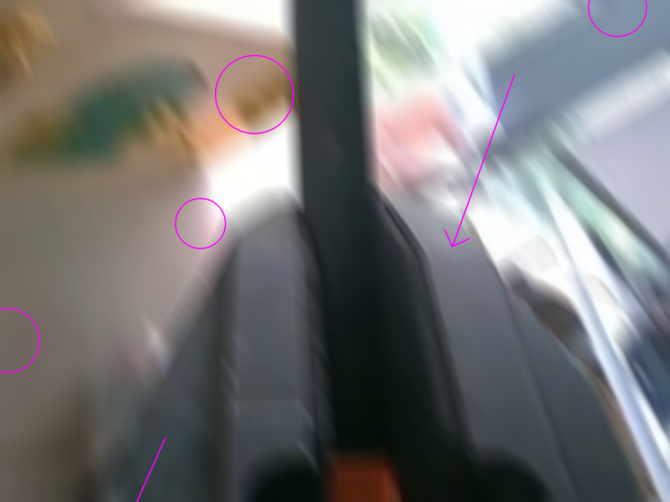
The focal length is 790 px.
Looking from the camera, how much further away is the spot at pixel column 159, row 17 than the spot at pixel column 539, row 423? about 19.9 centimeters
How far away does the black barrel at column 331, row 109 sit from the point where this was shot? about 9.5 centimeters
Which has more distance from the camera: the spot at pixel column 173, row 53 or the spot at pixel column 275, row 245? the spot at pixel column 173, row 53
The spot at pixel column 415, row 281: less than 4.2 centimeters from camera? no
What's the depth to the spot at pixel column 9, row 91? about 25.7 centimeters
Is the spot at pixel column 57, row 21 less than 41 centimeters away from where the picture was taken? yes
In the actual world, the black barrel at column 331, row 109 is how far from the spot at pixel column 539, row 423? about 4.7 centimeters
